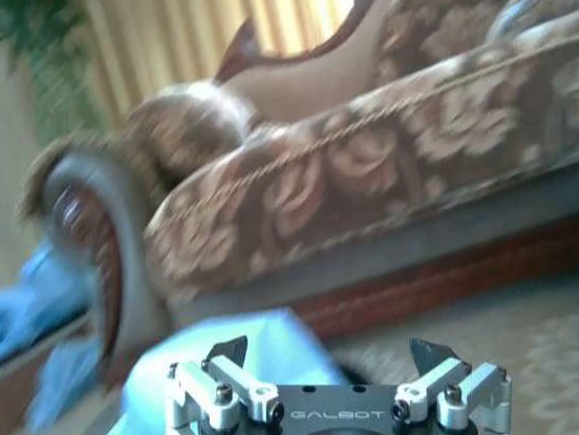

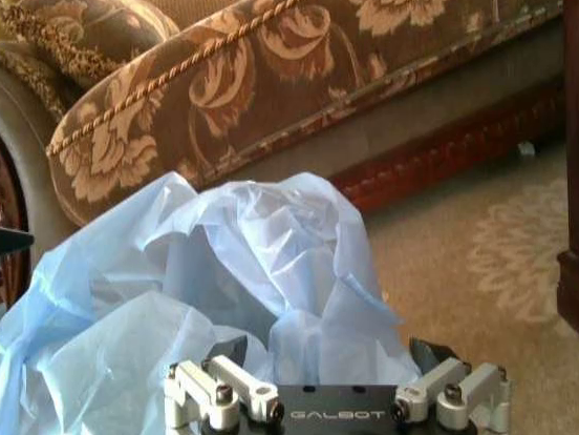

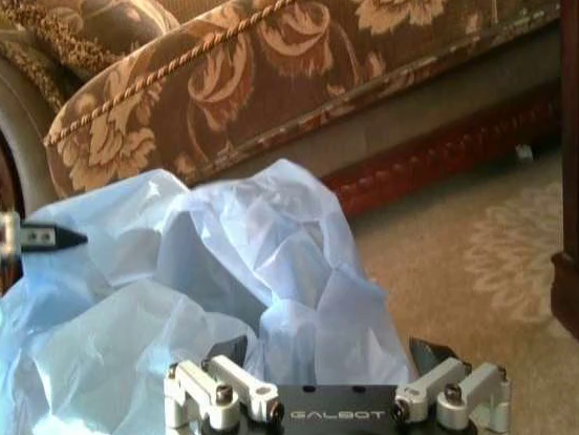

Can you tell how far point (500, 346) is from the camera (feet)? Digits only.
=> 1.5
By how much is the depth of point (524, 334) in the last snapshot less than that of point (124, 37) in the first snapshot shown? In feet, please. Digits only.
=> 6.4
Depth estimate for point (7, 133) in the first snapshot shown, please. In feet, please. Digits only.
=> 7.6
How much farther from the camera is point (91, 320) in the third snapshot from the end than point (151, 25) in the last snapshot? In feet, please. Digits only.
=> 1.8
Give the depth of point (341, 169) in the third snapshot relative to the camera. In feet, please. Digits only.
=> 2.5
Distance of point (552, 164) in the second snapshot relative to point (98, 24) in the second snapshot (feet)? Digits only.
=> 3.6
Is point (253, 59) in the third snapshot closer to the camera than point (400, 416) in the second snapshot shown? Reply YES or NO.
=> NO
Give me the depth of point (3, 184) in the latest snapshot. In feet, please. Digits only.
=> 2.5
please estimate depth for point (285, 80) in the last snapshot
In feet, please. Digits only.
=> 2.1
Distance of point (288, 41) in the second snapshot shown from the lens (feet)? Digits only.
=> 2.1
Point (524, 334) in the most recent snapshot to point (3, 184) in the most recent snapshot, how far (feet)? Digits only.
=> 3.3
